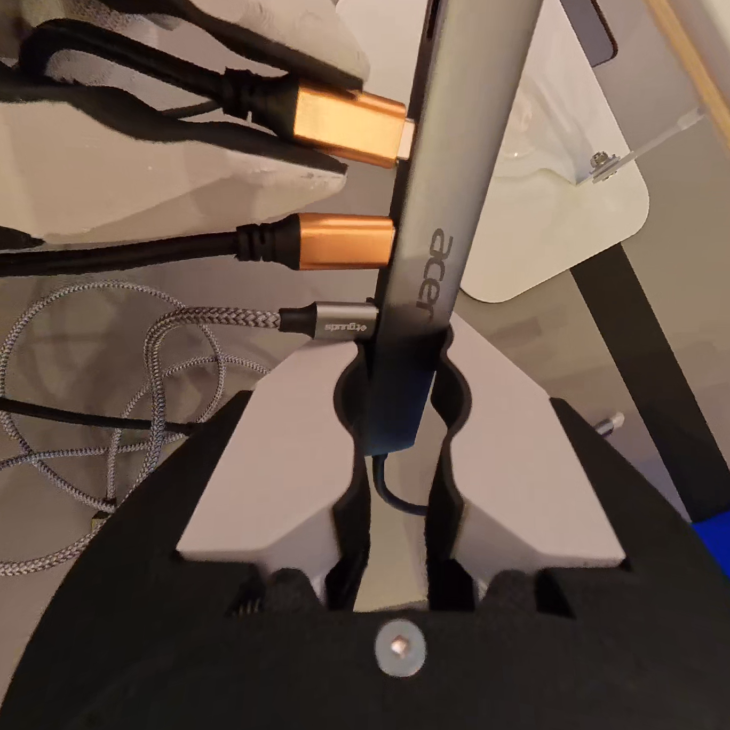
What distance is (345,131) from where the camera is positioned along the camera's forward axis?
78mm

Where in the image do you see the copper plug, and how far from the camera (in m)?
[350,129], 0.078 m

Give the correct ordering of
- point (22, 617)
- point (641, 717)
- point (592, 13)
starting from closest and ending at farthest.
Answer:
1. point (641, 717)
2. point (22, 617)
3. point (592, 13)

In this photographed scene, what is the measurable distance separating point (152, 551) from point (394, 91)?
300 mm

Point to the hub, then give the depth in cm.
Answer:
(464, 151), 8.9 cm

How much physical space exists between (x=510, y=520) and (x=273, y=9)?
85 mm

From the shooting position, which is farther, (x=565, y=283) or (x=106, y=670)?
(x=565, y=283)

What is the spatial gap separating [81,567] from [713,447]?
0.386 m

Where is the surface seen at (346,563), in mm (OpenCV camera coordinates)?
(-8, 119, 264)

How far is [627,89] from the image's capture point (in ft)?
0.993

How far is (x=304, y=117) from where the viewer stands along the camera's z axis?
0.075m

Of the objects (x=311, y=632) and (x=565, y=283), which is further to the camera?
(x=565, y=283)

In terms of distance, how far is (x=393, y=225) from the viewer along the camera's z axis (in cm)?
9.7

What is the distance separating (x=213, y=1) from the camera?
0.062m

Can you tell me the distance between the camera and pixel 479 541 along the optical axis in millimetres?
68

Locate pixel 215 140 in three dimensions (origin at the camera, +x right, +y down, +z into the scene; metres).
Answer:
(-0.024, -0.037, 0.072)

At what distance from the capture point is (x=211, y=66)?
0.875ft

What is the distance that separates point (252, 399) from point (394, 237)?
0.048m

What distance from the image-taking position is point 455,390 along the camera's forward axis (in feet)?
0.323
